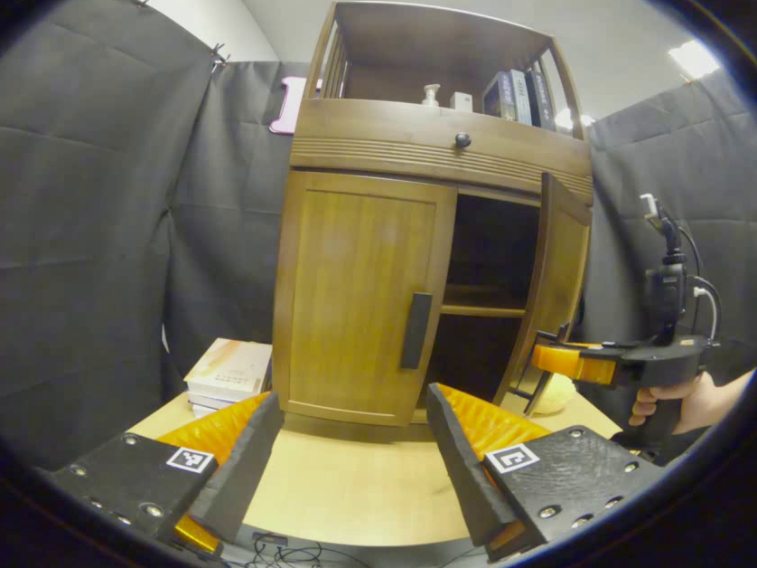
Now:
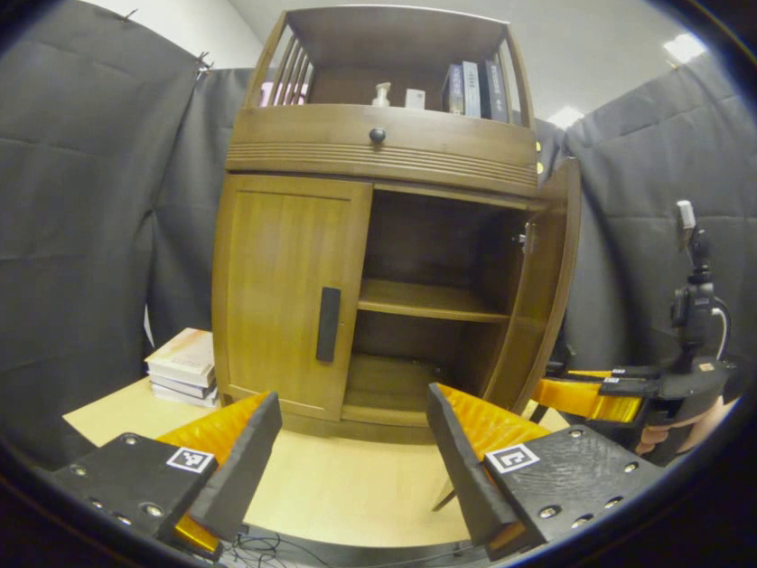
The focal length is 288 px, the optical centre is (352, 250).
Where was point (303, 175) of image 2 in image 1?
[384, 175]
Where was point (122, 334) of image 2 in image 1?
[138, 346]
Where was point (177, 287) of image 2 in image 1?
[198, 293]
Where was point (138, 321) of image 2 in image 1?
[155, 332]
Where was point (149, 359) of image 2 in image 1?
[188, 378]
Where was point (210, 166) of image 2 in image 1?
[231, 164]
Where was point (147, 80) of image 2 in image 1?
[163, 70]
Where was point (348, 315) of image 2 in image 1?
[432, 320]
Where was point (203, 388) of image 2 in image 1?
hidden
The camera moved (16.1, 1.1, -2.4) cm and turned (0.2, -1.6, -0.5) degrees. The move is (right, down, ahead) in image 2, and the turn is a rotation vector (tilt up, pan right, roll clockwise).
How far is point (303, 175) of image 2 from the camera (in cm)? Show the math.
Same point in image 1: (384, 175)
Lens distortion: too large to triangulate
Depth ≈ 51.1 cm
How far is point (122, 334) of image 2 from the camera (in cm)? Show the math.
Same point in image 1: (138, 346)
Lens distortion: too large to triangulate
Depth ≈ 82.7 cm
